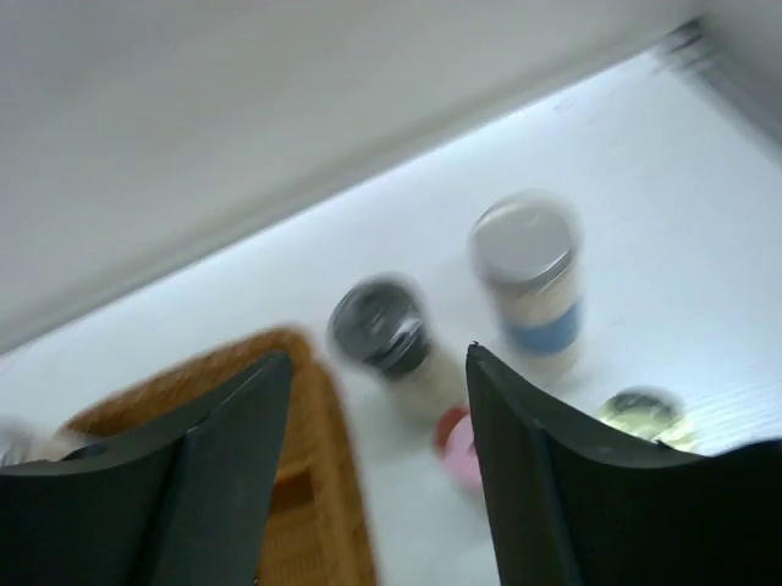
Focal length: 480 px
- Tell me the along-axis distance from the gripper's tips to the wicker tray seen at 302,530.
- 2 cm
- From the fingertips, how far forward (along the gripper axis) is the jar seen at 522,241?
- 12 cm
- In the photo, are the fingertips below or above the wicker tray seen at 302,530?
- above
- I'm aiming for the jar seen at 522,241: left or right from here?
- right
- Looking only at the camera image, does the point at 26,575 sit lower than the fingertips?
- yes
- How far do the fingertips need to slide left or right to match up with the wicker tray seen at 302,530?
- left by 7 cm
